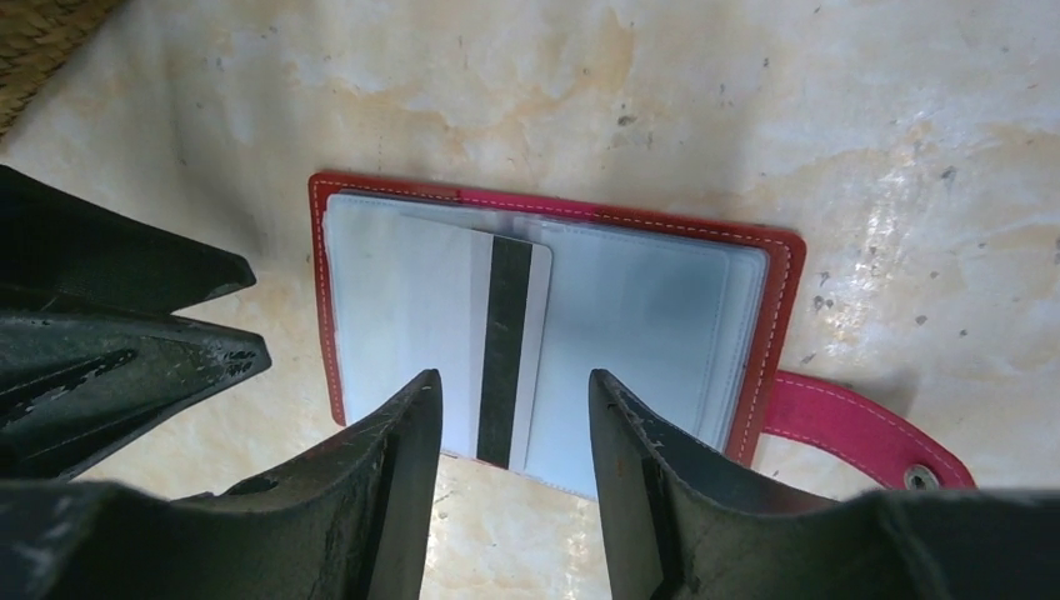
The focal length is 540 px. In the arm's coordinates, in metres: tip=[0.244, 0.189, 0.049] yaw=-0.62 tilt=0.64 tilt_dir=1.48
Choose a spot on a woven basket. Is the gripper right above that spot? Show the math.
Woven basket: at (45, 25)
Going straight down, the gripper lands at: (546, 343)
Error right in the image ≈ -0.175 m
Error up in the image ≈ 0.097 m
Image right, in the arm's axes = (cos(yaw), sin(yaw)) = (cos(-0.62), sin(-0.62)) = (0.814, -0.581)
Image up, in the arm's axes = (-sin(yaw), cos(yaw)) = (0.581, 0.814)
Move = error right · image right + error up · image up = -0.175 · (0.814, -0.581) + 0.097 · (0.581, 0.814) = (-0.086, 0.181) m
Goal = tip + move = (0.244, 0.189) + (-0.086, 0.181) = (0.158, 0.370) m
Length of the move = √((-0.086)² + 0.181²) = 0.200 m
Lined up (within 0.02 m)? 0.200 ≥ 0.02, so no
